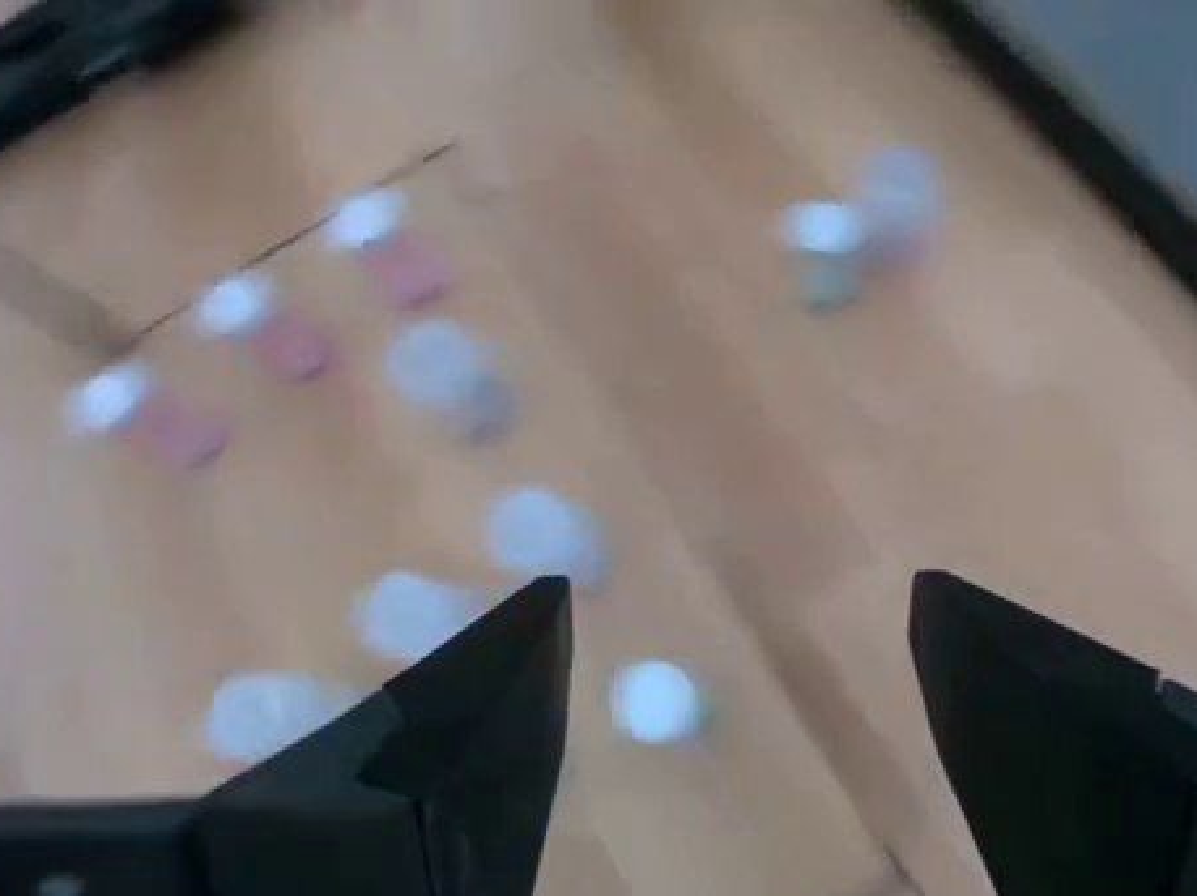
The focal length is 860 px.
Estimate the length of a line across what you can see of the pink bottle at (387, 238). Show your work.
Actual size ≈ 6.6 cm
Opposite edges: (348, 199), (443, 294)
Apparent size = √((443 − 348)² + (294 − 199)²) = 134 px
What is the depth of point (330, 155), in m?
0.52
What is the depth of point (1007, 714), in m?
0.09
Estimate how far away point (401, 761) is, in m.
0.06
